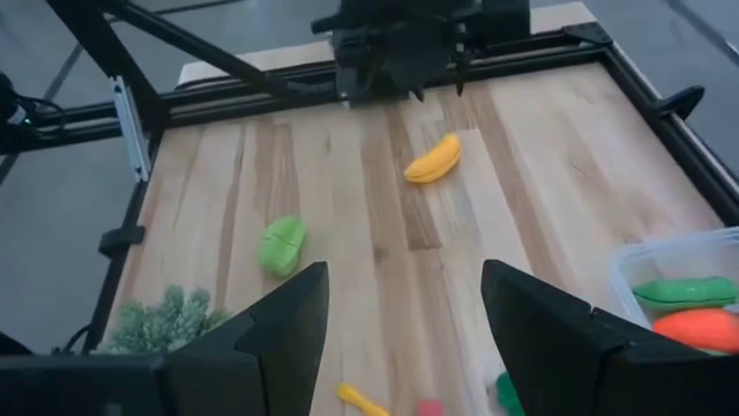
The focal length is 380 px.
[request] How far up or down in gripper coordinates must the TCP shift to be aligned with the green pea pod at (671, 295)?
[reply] 14.8 centimeters down
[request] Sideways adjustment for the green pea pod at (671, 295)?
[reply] 28.0 centimeters right
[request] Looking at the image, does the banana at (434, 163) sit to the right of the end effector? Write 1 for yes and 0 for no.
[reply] 1
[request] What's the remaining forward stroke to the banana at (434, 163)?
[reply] 38.3 centimeters
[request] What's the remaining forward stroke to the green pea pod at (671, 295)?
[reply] 21.4 centimeters
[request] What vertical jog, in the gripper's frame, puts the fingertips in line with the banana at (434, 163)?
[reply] 5.9 centimeters down
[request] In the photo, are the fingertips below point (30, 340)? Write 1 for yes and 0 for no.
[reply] 0
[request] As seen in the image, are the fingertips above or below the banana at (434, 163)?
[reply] below
